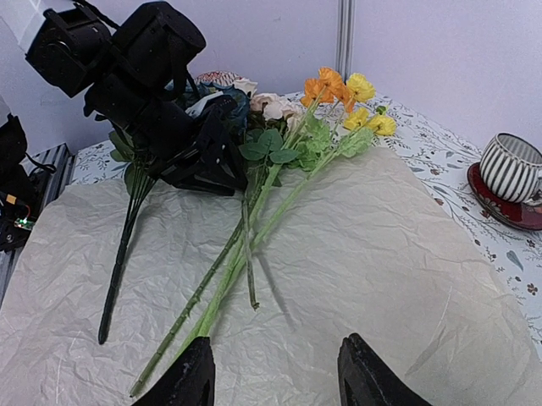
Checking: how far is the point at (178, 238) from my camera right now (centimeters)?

Around 30.1 cm.

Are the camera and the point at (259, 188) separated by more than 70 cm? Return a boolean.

False

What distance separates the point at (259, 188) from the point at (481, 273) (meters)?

approx 0.279 m

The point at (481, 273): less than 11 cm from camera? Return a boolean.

False

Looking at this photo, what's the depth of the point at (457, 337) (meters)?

I'd estimate 0.200 m.

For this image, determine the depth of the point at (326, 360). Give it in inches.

Depth: 7.8 in.

